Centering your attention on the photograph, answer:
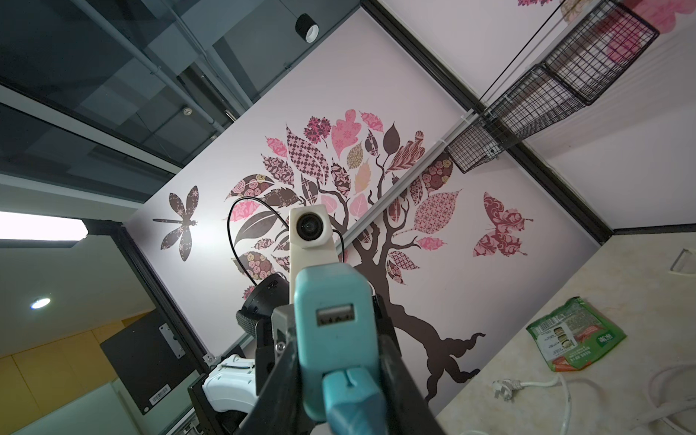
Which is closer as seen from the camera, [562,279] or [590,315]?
[590,315]

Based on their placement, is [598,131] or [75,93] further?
[75,93]

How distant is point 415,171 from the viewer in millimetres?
719

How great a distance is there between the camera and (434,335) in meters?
0.704

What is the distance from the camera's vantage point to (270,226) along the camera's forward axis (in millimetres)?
742

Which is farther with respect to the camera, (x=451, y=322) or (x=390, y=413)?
(x=451, y=322)

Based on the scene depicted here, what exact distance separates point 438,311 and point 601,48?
61.4 cm

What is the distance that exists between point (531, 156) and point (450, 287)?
41.2cm

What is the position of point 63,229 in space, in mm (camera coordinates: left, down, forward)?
(667, 25, 561)

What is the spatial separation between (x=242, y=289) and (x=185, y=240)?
0.226 m

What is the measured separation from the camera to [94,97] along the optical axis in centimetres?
171.6

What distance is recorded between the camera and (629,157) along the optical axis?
539 millimetres

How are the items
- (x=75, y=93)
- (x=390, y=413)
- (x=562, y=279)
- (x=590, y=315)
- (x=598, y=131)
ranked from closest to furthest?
1. (x=390, y=413)
2. (x=590, y=315)
3. (x=598, y=131)
4. (x=562, y=279)
5. (x=75, y=93)

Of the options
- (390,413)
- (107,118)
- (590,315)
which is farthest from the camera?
(107,118)

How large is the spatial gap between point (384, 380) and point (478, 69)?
78.7 centimetres

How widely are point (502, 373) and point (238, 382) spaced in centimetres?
53.8

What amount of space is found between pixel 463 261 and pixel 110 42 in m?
2.465

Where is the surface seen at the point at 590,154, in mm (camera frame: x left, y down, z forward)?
(-561, -139, 597)

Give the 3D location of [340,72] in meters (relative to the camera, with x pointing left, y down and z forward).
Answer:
(0.025, -0.431, 0.776)

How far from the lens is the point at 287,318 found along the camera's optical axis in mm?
159

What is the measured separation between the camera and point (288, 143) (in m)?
0.763

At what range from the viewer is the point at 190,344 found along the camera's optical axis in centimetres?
69.3

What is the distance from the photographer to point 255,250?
73.7 cm
